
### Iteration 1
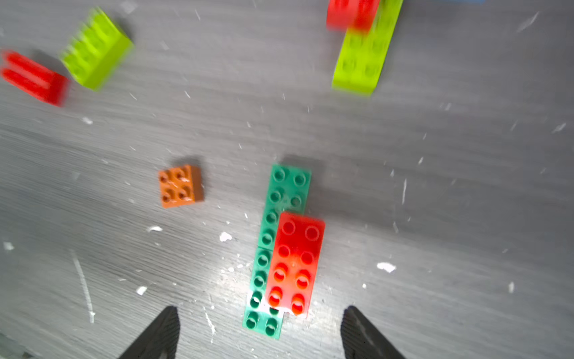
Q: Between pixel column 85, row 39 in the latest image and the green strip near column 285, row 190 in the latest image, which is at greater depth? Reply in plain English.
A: pixel column 85, row 39 in the latest image

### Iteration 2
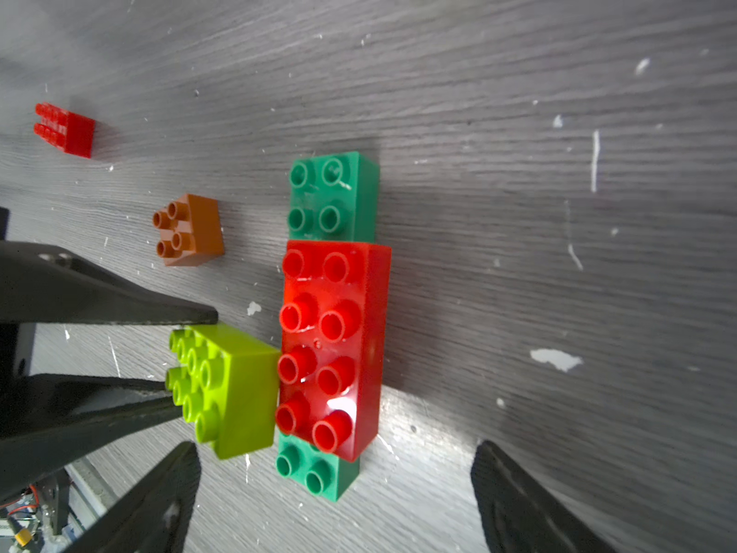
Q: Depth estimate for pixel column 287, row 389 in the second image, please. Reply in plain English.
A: 11.2 cm or so.

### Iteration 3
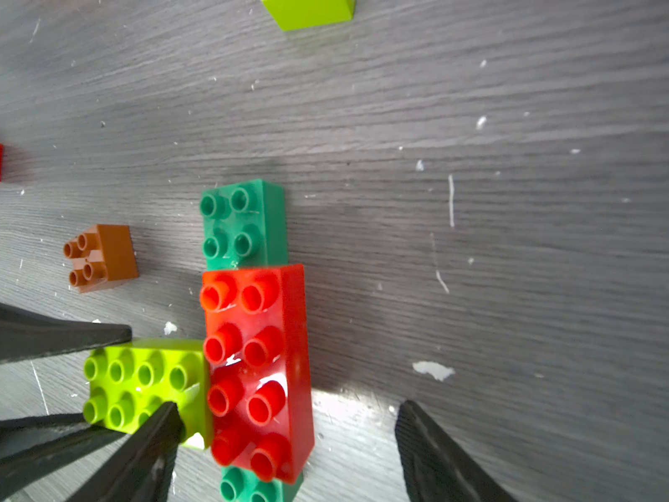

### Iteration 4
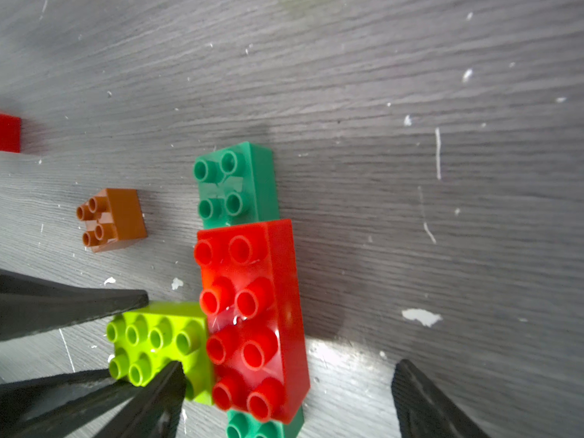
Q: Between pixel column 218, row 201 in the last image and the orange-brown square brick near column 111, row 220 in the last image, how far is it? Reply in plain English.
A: My estimate is 9.0 cm.
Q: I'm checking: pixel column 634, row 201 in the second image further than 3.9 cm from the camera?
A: Yes
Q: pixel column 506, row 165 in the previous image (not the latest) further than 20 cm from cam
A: No
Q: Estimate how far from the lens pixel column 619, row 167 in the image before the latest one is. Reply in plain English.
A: About 9.2 cm.
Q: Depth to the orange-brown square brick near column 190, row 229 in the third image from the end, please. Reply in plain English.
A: The camera is 16.4 cm from the orange-brown square brick near column 190, row 229 in the third image from the end.
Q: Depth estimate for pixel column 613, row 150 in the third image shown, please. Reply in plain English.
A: Looks like 9.2 cm.
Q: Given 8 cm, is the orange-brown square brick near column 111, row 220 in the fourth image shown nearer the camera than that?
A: No
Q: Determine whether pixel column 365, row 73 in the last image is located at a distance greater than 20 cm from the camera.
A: No
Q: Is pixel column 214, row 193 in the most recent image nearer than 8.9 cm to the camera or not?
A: No
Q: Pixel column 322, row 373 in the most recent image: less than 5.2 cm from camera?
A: No
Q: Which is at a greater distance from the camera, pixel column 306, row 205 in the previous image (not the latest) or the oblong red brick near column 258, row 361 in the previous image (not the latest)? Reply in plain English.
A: Probably pixel column 306, row 205 in the previous image (not the latest).
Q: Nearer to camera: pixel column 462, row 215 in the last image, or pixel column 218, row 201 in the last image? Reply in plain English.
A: It looks like pixel column 462, row 215 in the last image is nearer.
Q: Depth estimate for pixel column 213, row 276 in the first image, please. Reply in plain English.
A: Its depth is about 20.4 cm.
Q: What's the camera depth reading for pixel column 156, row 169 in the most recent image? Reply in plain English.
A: Roughly 16.5 cm from the viewpoint.
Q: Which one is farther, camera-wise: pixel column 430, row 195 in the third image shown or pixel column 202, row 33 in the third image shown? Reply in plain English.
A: Farther: pixel column 202, row 33 in the third image shown
